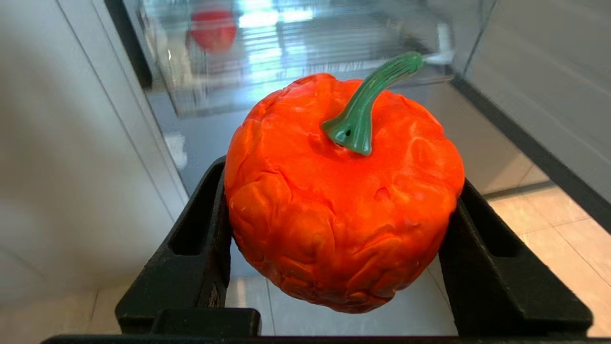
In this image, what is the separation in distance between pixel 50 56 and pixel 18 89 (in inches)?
3.97

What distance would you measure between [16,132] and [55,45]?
0.769ft

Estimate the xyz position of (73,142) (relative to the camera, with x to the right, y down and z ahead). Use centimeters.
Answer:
(-53.0, -6.5, 70.0)

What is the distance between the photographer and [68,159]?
72.6cm

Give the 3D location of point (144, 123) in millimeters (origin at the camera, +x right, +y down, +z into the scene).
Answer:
(-372, -108, 710)

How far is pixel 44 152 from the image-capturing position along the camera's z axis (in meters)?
0.700

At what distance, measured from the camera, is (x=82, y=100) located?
63.8 centimetres

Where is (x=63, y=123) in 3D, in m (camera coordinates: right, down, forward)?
(-0.523, -0.102, 0.663)

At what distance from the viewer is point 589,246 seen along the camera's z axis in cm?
122.0

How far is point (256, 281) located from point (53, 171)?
0.712 m

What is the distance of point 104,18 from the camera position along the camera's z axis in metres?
0.549

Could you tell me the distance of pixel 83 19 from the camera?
0.539 meters

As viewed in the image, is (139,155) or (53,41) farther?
(139,155)

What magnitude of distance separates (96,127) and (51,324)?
81.8 cm

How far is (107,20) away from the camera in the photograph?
0.553 meters

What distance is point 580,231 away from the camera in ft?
4.150

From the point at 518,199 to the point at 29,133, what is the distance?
1729mm

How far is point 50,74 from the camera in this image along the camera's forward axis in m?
0.590

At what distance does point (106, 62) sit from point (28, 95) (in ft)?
0.561
